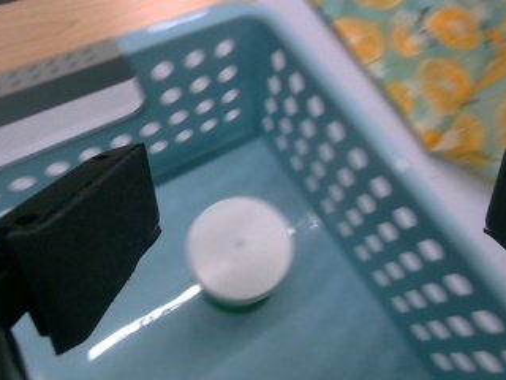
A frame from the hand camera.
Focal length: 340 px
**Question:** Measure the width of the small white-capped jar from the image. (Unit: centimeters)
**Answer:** about 3.9 centimeters

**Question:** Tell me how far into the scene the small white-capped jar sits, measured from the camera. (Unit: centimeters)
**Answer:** about 13.0 centimeters

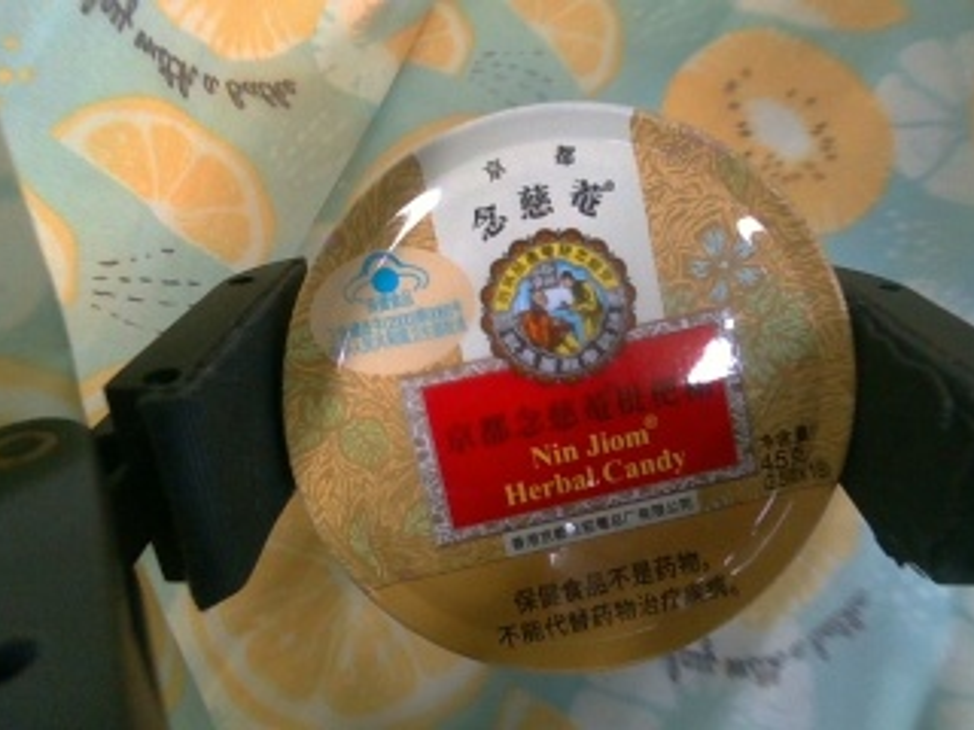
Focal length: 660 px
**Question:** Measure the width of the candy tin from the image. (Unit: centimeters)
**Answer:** about 7.0 centimeters

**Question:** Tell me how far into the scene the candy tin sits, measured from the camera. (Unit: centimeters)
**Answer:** about 8.0 centimeters

